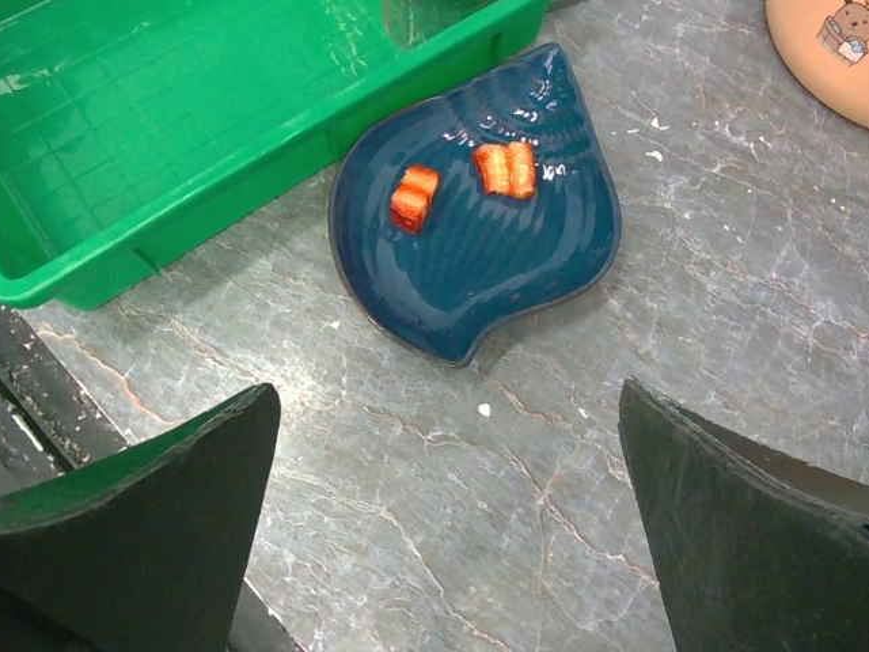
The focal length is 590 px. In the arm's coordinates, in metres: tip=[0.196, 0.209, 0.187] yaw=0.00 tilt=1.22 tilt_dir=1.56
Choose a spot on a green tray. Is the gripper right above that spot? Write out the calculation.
Green tray: pixel (105, 122)
Spot straight below the gripper: (435, 466)
Offset right in the image ≈ -0.213 m
Offset up in the image ≈ 0.211 m
Image right, in the arm's axes = (cos(yaw), sin(yaw)) = (cos(0.00), sin(0.00)) = (1.000, 0.000)
Image up, in the arm's axes = (-sin(yaw), cos(yaw)) = (0.000, 1.000)
Move = offset right × image right + offset up × image up = -0.213 × (1.000, 0.000) + 0.211 × (0.000, 1.000) = (-0.213, 0.211) m
Goal = tip + move = (0.196, 0.209) + (-0.213, 0.211) = (-0.017, 0.420) m
Length of the move = √((-0.213)² + 0.211²) = 0.300 m
Lined up (within 0.02 m)? 0.300 ≥ 0.02, so no
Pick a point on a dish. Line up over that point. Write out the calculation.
Dish: pixel (504, 254)
Spot straight below the gripper: (435, 466)
Offset right in the image ≈ 0.039 m
Offset up in the image ≈ 0.120 m
Image right, in the arm's axes = (cos(yaw), sin(yaw)) = (cos(0.00), sin(0.00)) = (1.000, 0.000)
Image up, in the arm's axes = (-sin(yaw), cos(yaw)) = (0.000, 1.000)
Move = offset right × image right + offset up × image up = 0.039 × (1.000, 0.000) + 0.120 × (0.000, 1.000) = (0.039, 0.120) m
Goal = tip + move = (0.196, 0.209) + (0.039, 0.120) = (0.235, 0.329) m
Length of the move = √(0.039² + 0.120²) = 0.126 m
Already lined up (within 0.02 m)? 0.126 ≥ 0.02, so no
